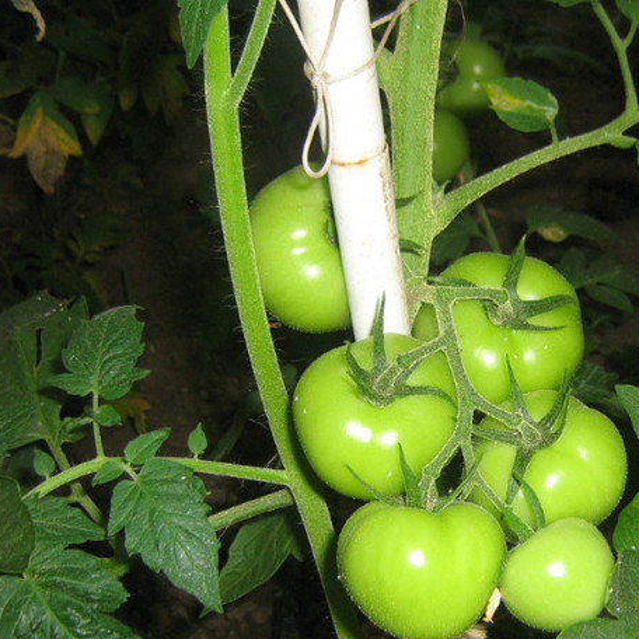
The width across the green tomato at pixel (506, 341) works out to 2.8 in.
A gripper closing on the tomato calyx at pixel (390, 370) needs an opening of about 1.8 in.
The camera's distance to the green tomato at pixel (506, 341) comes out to 21.2 in.
